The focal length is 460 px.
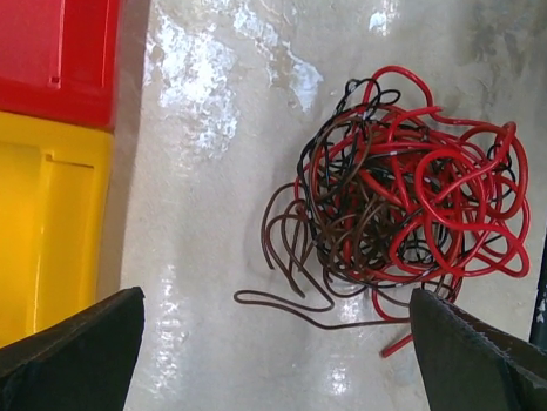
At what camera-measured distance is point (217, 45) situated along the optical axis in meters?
0.228

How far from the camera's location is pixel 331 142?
220 millimetres

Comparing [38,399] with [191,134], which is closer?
[38,399]

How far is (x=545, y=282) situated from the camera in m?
0.240

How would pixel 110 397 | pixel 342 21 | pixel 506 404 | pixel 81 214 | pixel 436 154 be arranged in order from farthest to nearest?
pixel 342 21
pixel 81 214
pixel 436 154
pixel 110 397
pixel 506 404

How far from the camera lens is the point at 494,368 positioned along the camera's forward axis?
84 mm

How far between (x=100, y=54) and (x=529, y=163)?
0.708 ft

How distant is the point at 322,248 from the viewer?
20.9 cm

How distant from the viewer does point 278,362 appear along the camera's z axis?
0.785 feet

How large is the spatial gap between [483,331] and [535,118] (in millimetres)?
179

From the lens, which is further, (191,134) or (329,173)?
(191,134)

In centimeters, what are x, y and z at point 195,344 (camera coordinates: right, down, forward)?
(-4.0, 7.2, 23.7)

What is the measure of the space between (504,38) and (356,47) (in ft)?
0.257

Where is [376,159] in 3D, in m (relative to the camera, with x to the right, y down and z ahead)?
(0.043, -0.019, 0.189)

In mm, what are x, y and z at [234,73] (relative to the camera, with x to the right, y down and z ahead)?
(-19, -65, 229)

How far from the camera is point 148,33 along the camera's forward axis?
0.227 meters

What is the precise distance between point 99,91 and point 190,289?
103 mm

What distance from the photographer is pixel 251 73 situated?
230 millimetres

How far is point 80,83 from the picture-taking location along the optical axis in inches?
7.36

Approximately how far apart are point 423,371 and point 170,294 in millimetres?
142

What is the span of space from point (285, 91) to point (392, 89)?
0.054 meters

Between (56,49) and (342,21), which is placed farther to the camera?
(342,21)

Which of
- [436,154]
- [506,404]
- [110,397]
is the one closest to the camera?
[506,404]
